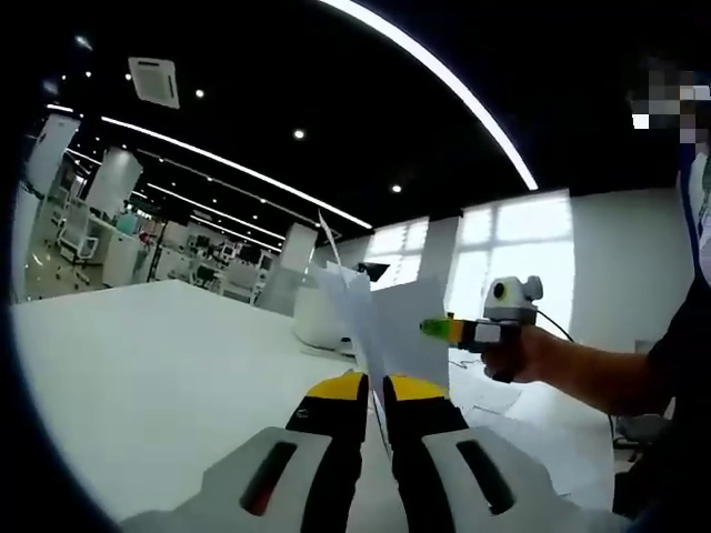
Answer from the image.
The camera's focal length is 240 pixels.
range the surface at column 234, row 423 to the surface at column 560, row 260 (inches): 111
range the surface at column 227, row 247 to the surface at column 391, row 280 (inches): 185
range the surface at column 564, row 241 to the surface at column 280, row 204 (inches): 216
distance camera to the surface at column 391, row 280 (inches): 167
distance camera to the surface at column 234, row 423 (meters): 0.13
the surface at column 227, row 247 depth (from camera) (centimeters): 565
